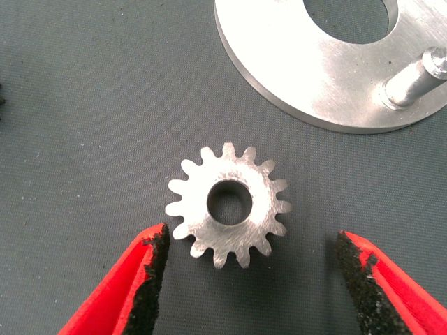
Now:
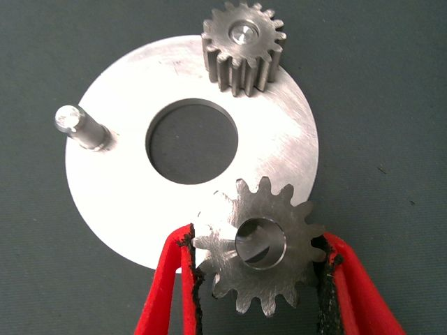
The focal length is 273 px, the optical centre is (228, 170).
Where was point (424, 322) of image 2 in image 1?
out of view
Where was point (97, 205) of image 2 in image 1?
[245, 38]
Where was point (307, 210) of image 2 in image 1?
on the gripper
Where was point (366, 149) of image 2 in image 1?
out of view
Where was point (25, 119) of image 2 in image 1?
out of view
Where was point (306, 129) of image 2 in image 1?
out of view
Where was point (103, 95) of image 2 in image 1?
out of view
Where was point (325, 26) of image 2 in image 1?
out of view
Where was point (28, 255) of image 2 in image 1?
[158, 74]
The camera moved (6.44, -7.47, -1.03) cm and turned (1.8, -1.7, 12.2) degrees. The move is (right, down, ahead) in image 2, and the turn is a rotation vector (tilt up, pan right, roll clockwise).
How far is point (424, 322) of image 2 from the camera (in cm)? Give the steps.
Match in image 1: out of view, so can't triangulate
Depth ~ 12.9 cm
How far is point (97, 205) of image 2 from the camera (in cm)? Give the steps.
Match in image 1: (245, 38)
Lens distortion: small
Without the rotation = (245, 38) rotated by (-1.8, 1.7, -12.2) degrees = (226, 47)
Shift in y = 47 - 205 = -158 px
Pixels from centre = 47 - 170 = -123 px
Depth = (focal length * move down - pixels from centre * move ahead) / shift = (273 * (-7.47) - (-123) * (-1.03)) / (-158) = (-2039.31 - 126.69) / (-158) = -2166 / (-158) = 13.7 cm
